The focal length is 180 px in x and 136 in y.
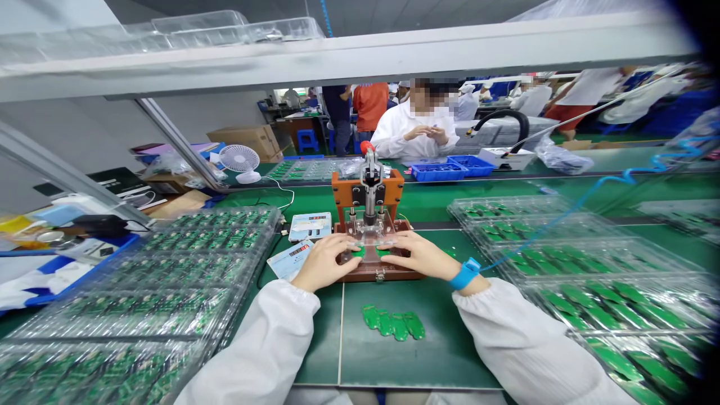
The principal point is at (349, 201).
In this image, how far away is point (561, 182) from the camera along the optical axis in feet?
2.65

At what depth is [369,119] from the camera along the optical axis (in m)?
2.33

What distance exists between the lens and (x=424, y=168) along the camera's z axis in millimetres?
842

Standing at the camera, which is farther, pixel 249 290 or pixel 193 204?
pixel 193 204

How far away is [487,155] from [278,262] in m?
1.06

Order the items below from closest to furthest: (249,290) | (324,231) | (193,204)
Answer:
1. (249,290)
2. (324,231)
3. (193,204)

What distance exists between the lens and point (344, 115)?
2433mm

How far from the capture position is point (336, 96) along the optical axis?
2.23 metres

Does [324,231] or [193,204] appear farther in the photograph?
[193,204]

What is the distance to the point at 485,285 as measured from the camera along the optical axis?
0.878ft

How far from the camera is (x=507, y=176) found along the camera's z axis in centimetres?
84.2

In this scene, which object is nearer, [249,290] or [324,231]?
[249,290]

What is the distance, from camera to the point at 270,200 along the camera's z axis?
0.72 m

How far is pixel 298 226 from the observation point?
0.52 meters

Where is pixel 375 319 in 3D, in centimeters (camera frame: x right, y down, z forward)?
(4.6, 28.3, 31.8)

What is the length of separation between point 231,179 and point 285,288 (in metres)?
0.91

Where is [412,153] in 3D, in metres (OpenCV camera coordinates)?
(0.382, -0.396, 1.070)

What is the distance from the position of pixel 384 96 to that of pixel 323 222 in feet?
7.87

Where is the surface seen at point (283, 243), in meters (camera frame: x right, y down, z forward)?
(-0.192, 0.158, 0.510)

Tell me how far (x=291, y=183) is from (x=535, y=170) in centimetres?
117.6

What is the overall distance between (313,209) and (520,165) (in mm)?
1001

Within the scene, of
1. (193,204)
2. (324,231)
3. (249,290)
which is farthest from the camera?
(193,204)

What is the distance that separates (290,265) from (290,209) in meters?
0.30
